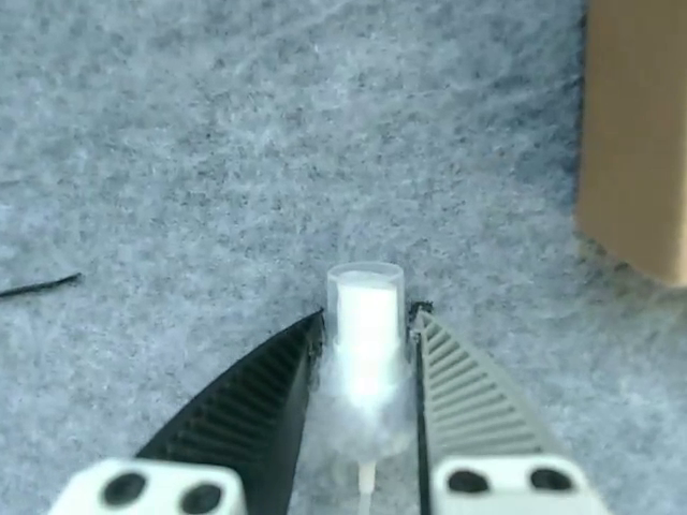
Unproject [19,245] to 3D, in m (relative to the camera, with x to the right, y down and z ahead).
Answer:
(-0.085, -0.003, 0.127)

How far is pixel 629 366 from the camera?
0.407ft

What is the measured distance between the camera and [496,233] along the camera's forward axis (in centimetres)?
11.5

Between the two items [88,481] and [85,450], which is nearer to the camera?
[88,481]

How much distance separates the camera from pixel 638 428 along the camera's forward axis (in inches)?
5.12

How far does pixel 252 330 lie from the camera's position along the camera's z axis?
5.08 inches

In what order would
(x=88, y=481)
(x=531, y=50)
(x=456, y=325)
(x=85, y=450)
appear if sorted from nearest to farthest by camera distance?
(x=88, y=481)
(x=531, y=50)
(x=456, y=325)
(x=85, y=450)

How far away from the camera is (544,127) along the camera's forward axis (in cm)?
10.7

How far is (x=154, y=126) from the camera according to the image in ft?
0.374

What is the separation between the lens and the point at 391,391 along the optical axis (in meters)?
0.117

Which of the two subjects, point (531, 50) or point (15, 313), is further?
point (15, 313)

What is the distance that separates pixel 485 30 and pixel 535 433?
0.080m

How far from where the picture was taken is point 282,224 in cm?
11.9

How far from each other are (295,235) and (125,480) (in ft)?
0.208

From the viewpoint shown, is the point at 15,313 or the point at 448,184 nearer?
the point at 448,184

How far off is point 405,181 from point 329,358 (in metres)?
0.047

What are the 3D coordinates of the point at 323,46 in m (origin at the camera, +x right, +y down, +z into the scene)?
(-0.004, -0.045, 0.105)

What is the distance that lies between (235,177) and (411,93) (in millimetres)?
45

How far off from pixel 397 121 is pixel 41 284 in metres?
0.102

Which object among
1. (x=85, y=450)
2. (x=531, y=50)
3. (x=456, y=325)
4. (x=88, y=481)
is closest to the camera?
(x=88, y=481)

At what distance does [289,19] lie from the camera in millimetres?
104

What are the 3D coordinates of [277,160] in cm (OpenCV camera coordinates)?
(-1.5, -2.3, 11.4)

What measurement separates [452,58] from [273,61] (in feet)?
0.127
